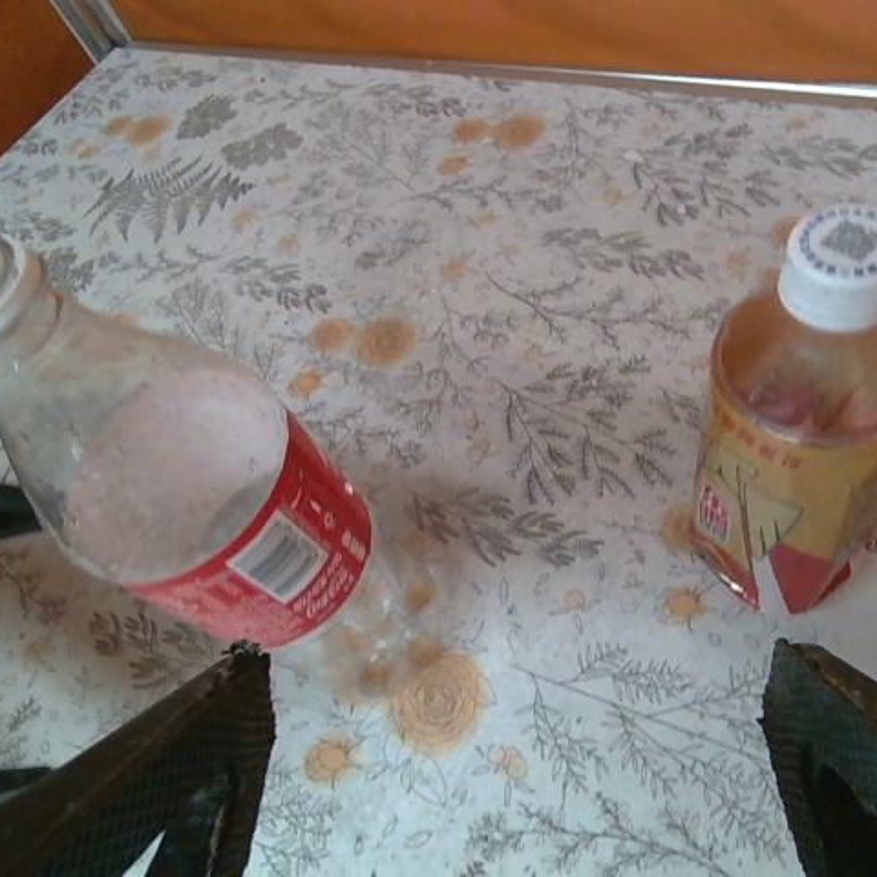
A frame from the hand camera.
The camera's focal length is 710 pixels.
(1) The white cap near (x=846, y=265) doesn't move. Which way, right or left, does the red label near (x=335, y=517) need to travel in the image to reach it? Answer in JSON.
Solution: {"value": "right"}
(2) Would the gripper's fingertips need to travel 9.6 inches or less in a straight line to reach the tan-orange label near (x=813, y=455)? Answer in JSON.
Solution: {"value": true}
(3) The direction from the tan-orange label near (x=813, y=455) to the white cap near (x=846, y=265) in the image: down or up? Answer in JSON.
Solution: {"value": "up"}
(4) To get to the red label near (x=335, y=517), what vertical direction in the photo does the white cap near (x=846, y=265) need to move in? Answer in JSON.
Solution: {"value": "down"}
